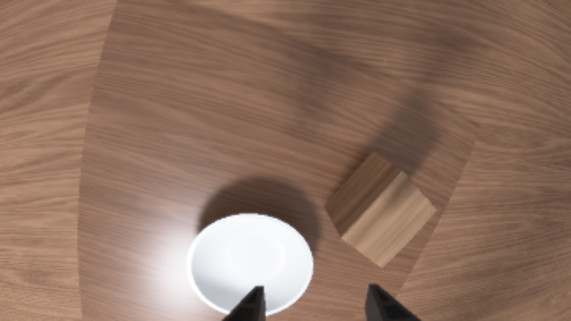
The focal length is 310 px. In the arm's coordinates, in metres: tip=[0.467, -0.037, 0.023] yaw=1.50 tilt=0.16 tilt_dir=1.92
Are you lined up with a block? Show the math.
Block: pixel (378, 209)
Going straight down, the gripper lands at: (297, 236)
Error right in the picture ≈ 0.045 m
Error up in the picture ≈ 0.028 m
Picture right, in the arm's axes = (cos(yaw), sin(yaw)) = (cos(1.50), sin(1.50)) = (0.071, 0.997)
Picture up, in the arm's axes = (-sin(yaw), cos(yaw)) = (-0.997, 0.071)
Move = error right * picture right + error up * picture up = 0.045 * (0.071, 0.997) + 0.028 * (-0.997, 0.071) = (-0.025, 0.047) m
Goal = tip + move = (0.467, -0.037) + (-0.025, 0.047) = (0.442, 0.010) m
Distance to move = sqrt((-0.025)^2 + 0.047^2) = 0.053 m
Lined up (within 0.02 m)? 0.053 >= 0.02, so no
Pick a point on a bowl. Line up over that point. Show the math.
Bowl: pixel (249, 261)
Going straight down, the gripper lands at: (297, 236)
Error right in the picture ≈ -0.035 m
Error up in the picture ≈ -0.031 m
Picture right, in the arm's axes = (cos(yaw), sin(yaw)) = (cos(1.50), sin(1.50)) = (0.071, 0.997)
Picture up, in the arm's axes = (-sin(yaw), cos(yaw)) = (-0.997, 0.071)
Move = error right * picture right + error up * picture up = -0.035 * (0.071, 0.997) + (-0.031) * (-0.997, 0.071) = (0.028, -0.037) m
Goal = tip + move = (0.467, -0.037) + (0.028, -0.037) = (0.495, -0.074) m
Distance to move = sqrt(0.028^2 + (-0.037)^2) = 0.046 m
Lined up already (within 0.02 m)? 0.046 >= 0.02, so no
